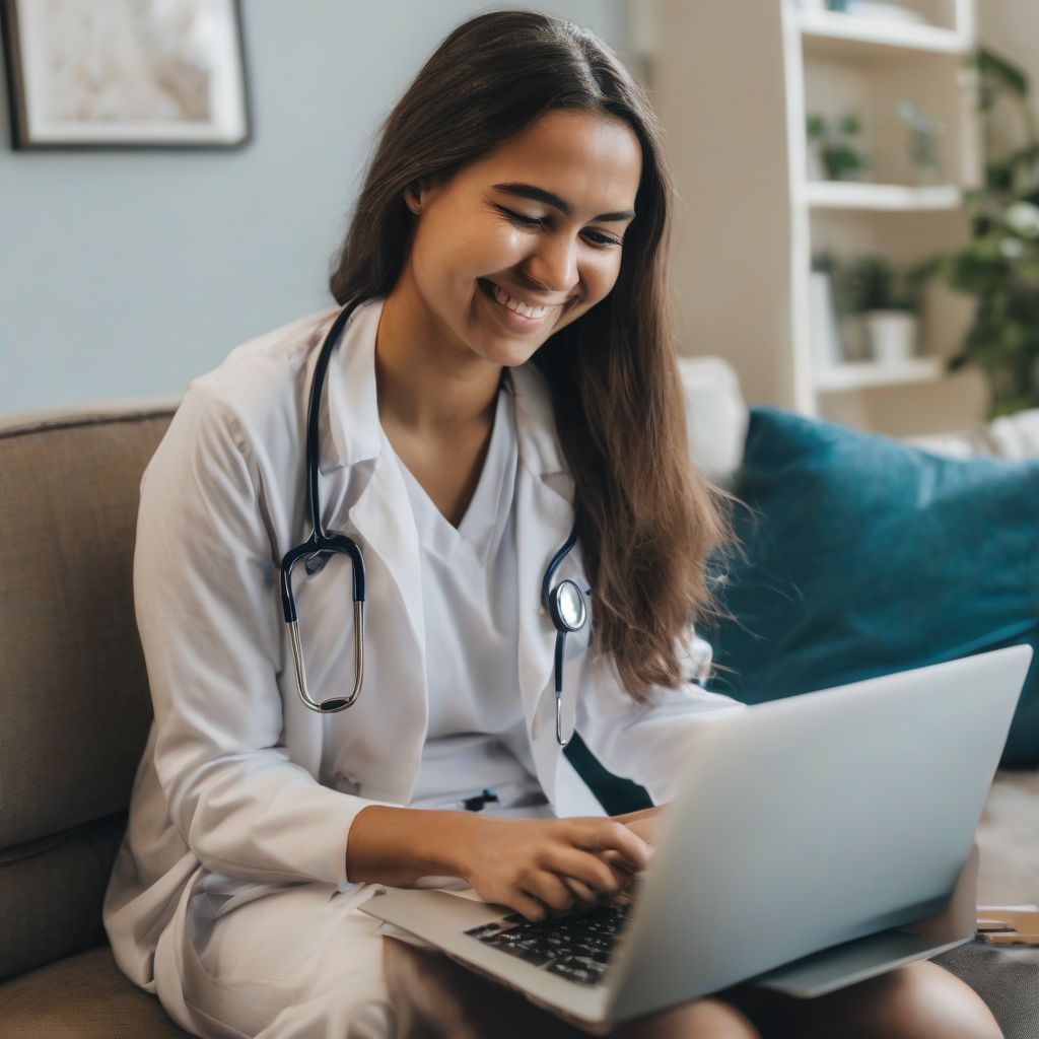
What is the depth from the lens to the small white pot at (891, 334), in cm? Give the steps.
Edge pixels: (891, 310), (891, 365)
Real size across the view ≈ 13.3 cm
Size in pixels = 365 - 310 = 55 px
Focal length ≈ 1270 px
Depth = focal length × real size / size in pixels = 1270 × 13.3 / 55 = 307.1 cm
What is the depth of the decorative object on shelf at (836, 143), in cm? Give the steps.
Edge pixels: (841, 115), (841, 181)
Real size across the view ≈ 15.8 cm
Size in pixels = 181 - 115 = 66 px
Depth = focal length × real size / size in pixels = 1270 × 15.8 / 66 = 304.0 cm
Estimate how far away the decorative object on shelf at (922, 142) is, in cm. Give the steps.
Edge pixels: (907, 100), (926, 184)
Real size across the view ≈ 20.9 cm
Size in pixels = √((926 - 907)² + (184 - 100)²) = 86 px
Depth = focal length × real size / size in pixels = 1270 × 20.9 / 86 = 308.6 cm
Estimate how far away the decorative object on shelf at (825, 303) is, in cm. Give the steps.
Edge pixels: (819, 252), (828, 366)
Real size across the view ≈ 27.0 cm
Size in pixels = √((828 - 819)² + (366 - 252)²) = 114 px
Depth = focal length × real size / size in pixels = 1270 × 27.0 / 114 = 300.8 cm
